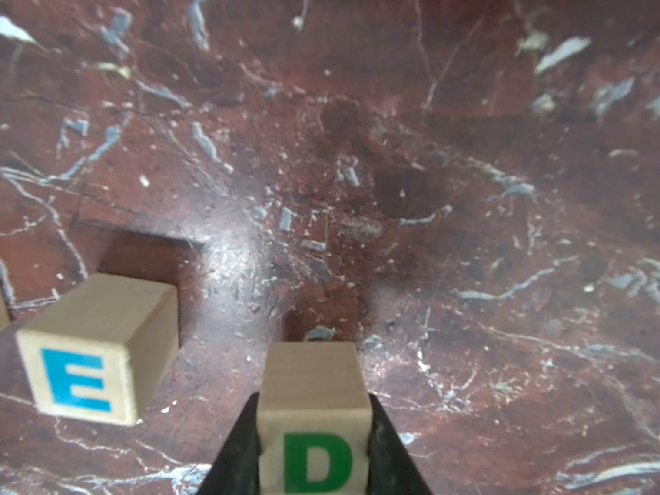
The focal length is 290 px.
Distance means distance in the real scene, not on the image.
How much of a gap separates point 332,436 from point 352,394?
0.011 m

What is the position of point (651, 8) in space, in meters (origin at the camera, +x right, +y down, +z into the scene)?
(0.076, -0.053, 0.074)

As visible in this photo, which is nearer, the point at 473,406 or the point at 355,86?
the point at 355,86

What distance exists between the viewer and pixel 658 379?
0.120 metres

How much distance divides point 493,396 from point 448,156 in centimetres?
9.3

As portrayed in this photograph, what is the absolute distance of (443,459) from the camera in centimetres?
13.8

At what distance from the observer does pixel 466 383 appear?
120 millimetres

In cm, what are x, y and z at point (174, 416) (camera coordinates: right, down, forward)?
(-6.9, 6.9, 12.6)

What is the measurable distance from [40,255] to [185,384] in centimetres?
6.8

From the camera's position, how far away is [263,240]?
94 millimetres

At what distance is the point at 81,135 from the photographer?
0.080m

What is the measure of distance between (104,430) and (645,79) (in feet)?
0.734

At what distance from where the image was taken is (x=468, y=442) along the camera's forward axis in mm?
133

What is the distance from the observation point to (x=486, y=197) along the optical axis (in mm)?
91

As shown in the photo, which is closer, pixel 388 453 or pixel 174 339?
pixel 388 453

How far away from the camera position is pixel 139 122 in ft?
0.260

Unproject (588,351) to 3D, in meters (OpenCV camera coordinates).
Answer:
(0.094, 0.036, 0.114)

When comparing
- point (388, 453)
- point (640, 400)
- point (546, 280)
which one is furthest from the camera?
point (640, 400)

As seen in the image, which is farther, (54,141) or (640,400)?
(640,400)

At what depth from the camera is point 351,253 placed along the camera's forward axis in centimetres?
9.7

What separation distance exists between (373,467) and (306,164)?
78 mm

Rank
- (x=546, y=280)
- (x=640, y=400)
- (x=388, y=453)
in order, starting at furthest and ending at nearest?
(x=640, y=400)
(x=546, y=280)
(x=388, y=453)

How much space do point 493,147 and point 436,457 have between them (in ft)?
0.412
